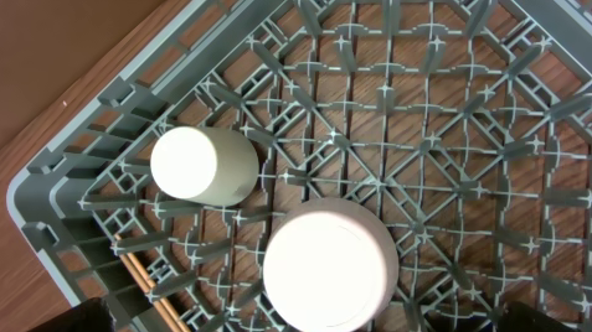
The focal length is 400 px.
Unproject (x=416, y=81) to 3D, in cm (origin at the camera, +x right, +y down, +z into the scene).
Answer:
(11.7, -8.3, 39.1)

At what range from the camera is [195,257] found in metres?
0.40

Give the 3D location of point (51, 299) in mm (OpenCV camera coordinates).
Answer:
(-287, 157, 470)

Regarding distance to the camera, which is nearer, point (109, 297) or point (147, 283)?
point (109, 297)

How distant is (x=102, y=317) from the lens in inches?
3.60

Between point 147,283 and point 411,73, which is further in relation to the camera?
point 147,283

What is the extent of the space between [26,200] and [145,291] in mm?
148

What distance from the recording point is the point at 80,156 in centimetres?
39.9

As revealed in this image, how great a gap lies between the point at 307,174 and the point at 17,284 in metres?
0.38

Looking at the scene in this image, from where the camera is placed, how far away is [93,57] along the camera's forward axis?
1.528ft

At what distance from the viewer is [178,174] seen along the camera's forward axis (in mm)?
319

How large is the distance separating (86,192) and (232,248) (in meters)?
0.18

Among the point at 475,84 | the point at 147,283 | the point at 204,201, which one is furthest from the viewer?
the point at 147,283

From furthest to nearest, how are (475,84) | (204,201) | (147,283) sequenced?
(147,283)
(475,84)
(204,201)

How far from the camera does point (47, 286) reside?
472mm

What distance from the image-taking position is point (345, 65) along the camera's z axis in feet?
1.27

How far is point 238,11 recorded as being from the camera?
37.9 cm

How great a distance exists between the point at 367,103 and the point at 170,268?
0.27 m

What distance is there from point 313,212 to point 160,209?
18.0 centimetres

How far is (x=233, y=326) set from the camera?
414 millimetres

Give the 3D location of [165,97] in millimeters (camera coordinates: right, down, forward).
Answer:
(-132, -70, 413)

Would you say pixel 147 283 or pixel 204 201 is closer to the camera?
pixel 204 201

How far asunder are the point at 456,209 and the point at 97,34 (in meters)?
0.41
